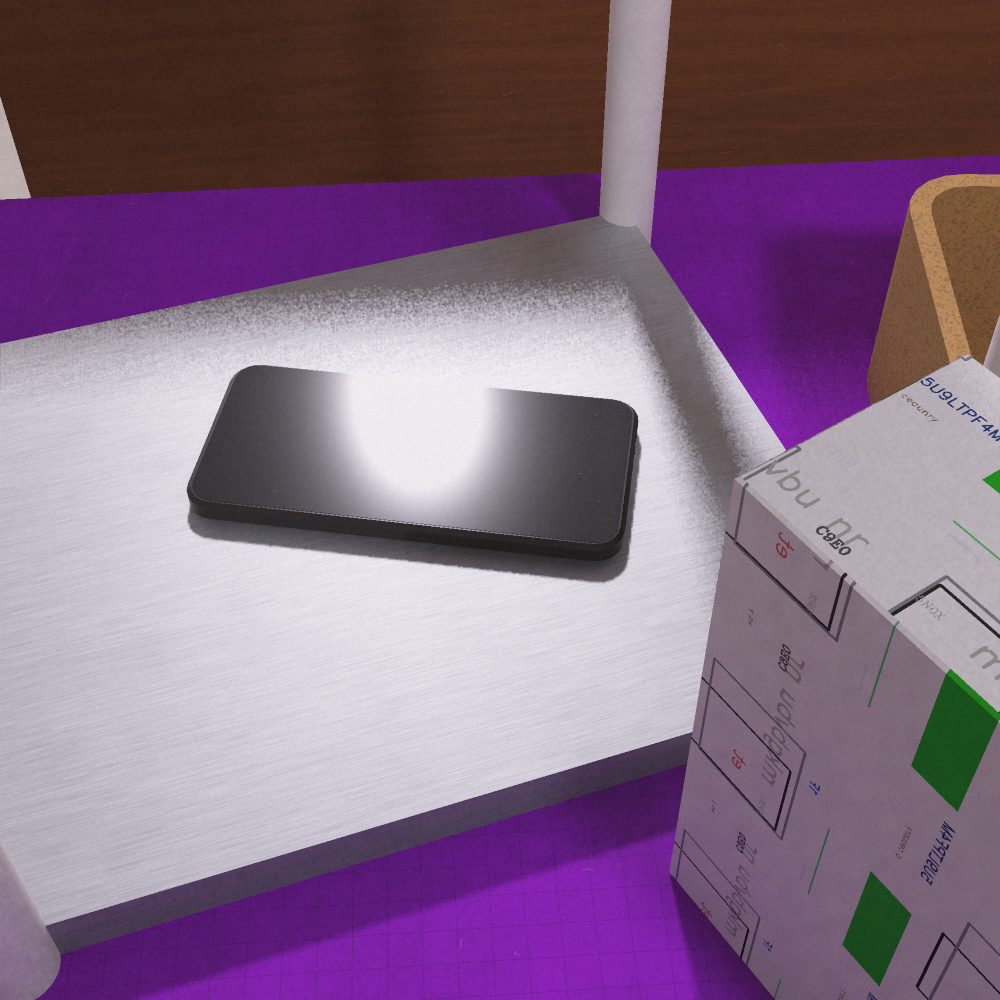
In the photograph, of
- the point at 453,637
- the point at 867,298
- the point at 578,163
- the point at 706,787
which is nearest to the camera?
the point at 706,787

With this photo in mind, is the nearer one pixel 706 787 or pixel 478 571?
pixel 706 787

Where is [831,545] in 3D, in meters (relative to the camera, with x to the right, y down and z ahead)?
(0.061, 0.008, 0.259)

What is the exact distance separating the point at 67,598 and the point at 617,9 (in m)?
0.273

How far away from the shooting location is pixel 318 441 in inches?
18.40

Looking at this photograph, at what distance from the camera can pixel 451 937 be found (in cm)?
37.6

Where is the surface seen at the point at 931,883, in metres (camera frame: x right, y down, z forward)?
(0.084, 0.074, 0.274)

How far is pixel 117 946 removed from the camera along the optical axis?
376 mm

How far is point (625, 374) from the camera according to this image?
1.641ft

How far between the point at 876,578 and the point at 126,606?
0.255 m

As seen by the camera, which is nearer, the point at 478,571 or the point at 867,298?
the point at 478,571

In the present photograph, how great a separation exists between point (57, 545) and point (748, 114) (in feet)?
1.692

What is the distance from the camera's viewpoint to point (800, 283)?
55.9cm

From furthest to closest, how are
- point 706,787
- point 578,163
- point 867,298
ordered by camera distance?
1. point 578,163
2. point 867,298
3. point 706,787

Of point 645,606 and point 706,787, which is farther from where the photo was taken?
point 645,606

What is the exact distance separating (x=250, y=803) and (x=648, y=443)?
0.593 ft

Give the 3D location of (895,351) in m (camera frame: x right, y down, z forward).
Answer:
(0.134, -0.050, 0.478)

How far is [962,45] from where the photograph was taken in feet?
2.580

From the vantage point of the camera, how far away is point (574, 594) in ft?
1.422

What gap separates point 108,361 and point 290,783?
192mm

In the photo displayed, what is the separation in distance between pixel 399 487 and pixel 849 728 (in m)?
0.210

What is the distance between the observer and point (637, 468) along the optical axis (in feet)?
1.539

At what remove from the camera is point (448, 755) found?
395 mm
